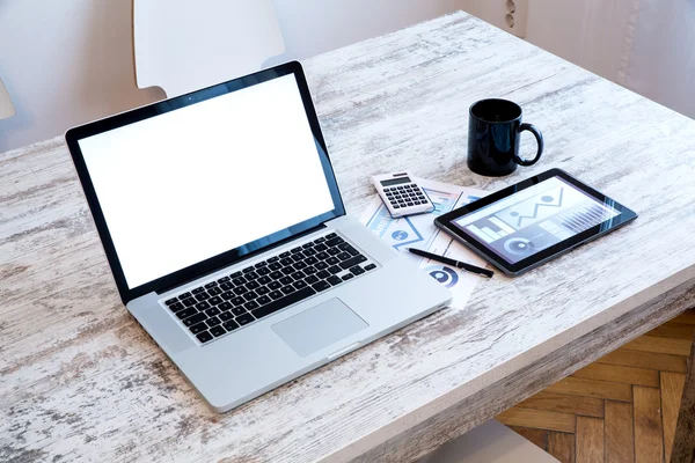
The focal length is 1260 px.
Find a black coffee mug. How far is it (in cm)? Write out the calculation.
Position in the image: (497, 138)
Endpoints: (494, 100), (502, 175)
Size in pixels = sqrt((502 - 494)^2 + (175 - 100)^2) = 75 px
Physical size ≈ 10.2 cm
Distance = focal length * physical size / size in pixels = 1260 * 10.2 / 75 = 171.4 cm
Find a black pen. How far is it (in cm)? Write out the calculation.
Position in the image: (453, 263)
Endpoints: (408, 249), (492, 274)
Size in pixels = sqrt((492 - 408)^2 + (274 - 249)^2) = 88 px
Physical size ≈ 10.8 cm
Distance = focal length * physical size / size in pixels = 1260 * 10.8 / 88 = 154.6 cm
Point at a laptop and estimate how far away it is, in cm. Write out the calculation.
Position in the image: (242, 236)
Endpoints: (121, 115), (350, 351)
Size in pixels = sqrt((350 - 121)^2 + (351 - 115)^2) = 329 px
Physical size ≈ 39.9 cm
Distance = focal length * physical size / size in pixels = 1260 * 39.9 / 329 = 152.8 cm
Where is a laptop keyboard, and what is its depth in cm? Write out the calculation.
Position in the image: (269, 286)
Endpoints: (178, 318), (359, 251)
Size in pixels = sqrt((359 - 178)^2 + (318 - 251)^2) = 193 px
Physical size ≈ 23.2 cm
Distance = focal length * physical size / size in pixels = 1260 * 23.2 / 193 = 151.5 cm
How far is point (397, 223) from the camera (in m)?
1.634
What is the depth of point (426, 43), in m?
2.101
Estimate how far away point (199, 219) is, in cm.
154.6
